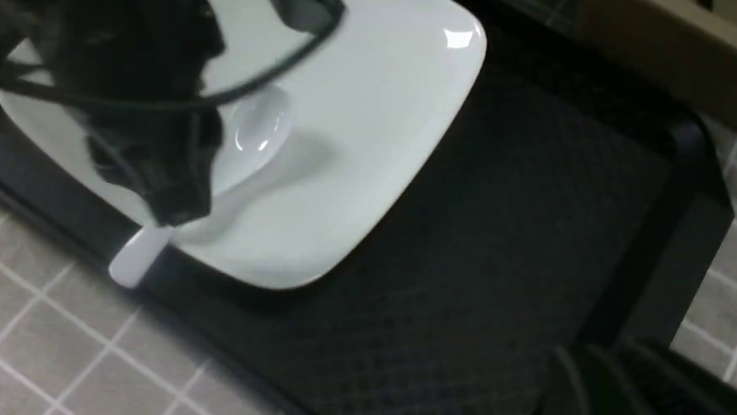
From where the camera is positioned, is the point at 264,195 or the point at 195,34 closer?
the point at 195,34

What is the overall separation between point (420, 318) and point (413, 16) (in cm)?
19.8

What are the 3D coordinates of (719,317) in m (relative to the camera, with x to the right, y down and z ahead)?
(0.205, 0.064, 0.451)

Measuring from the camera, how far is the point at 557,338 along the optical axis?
1.398 feet

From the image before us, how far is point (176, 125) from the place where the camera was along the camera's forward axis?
30.2cm

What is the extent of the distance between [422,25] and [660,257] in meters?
0.202

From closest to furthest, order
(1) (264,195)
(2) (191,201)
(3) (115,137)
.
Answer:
1. (3) (115,137)
2. (2) (191,201)
3. (1) (264,195)

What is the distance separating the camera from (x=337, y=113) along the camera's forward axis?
0.466m

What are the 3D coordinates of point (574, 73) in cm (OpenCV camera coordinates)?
(13.7, -9.0, 50.6)

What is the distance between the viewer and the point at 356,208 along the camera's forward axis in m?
0.429

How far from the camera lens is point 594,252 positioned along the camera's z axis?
452 mm

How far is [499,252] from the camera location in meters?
0.445

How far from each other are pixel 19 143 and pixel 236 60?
14.0 centimetres

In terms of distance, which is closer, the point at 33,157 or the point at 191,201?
the point at 191,201

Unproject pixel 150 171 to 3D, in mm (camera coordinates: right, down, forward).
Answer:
(-89, -15, 301)

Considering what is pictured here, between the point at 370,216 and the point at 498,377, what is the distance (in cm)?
11.2

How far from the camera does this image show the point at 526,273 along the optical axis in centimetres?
44.1

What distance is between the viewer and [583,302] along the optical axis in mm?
438

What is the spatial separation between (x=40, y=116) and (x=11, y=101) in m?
0.019

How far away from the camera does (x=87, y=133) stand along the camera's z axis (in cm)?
29.5

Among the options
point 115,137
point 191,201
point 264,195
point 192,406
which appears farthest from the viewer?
point 264,195

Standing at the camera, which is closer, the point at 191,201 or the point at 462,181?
the point at 191,201

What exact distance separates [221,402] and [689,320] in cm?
27.3
